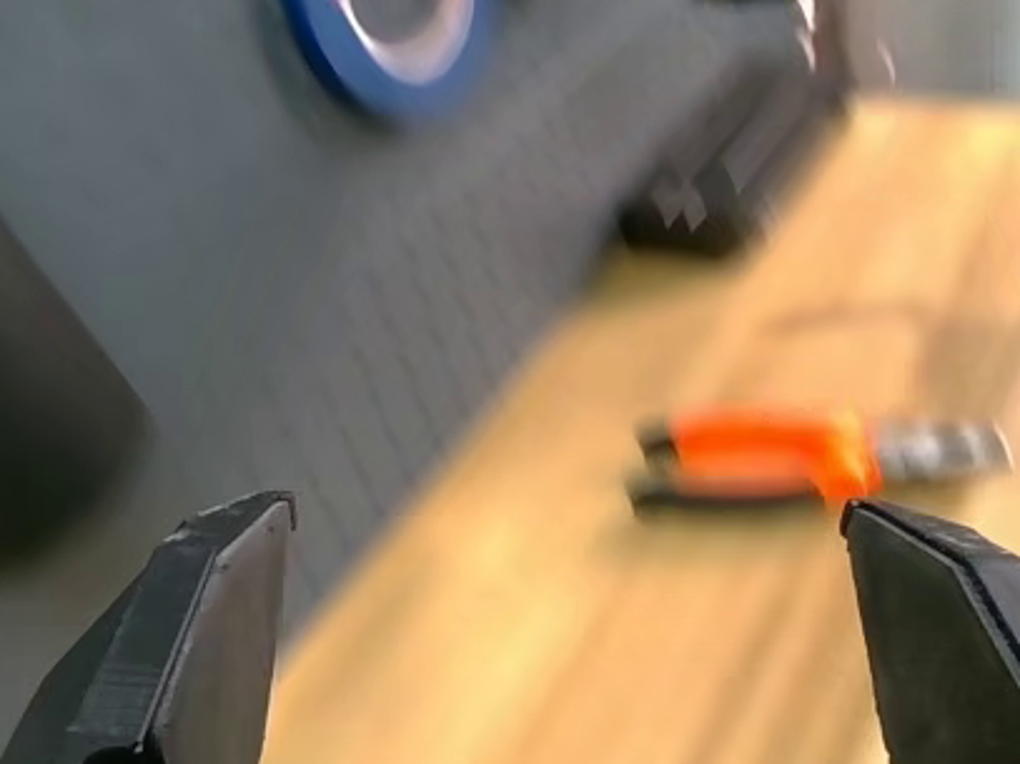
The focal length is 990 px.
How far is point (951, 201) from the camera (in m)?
0.557
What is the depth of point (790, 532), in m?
0.418
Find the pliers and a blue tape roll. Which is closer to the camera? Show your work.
Pliers: pixel (730, 457), depth ≈ 45.1 cm
Blue tape roll: pixel (349, 76), depth ≈ 36.9 cm
Comparison: 36.9 < 45.1
Closer to the camera: blue tape roll
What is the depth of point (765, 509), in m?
0.427
